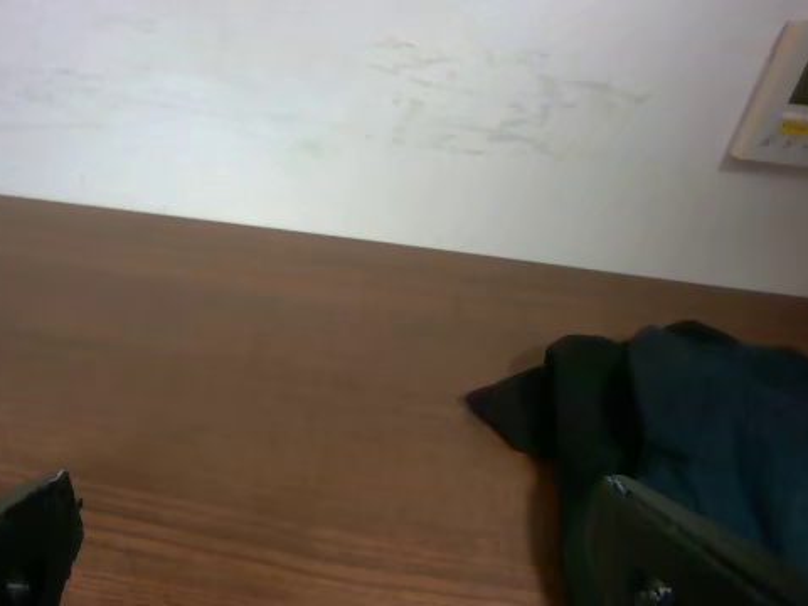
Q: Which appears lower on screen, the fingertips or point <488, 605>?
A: point <488, 605>
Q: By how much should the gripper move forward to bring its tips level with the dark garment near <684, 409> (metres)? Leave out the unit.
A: 0.183
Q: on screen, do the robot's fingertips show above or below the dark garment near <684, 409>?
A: below
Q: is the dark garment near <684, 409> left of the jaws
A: no
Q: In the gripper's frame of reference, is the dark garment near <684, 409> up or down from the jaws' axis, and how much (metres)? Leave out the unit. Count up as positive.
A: -0.112
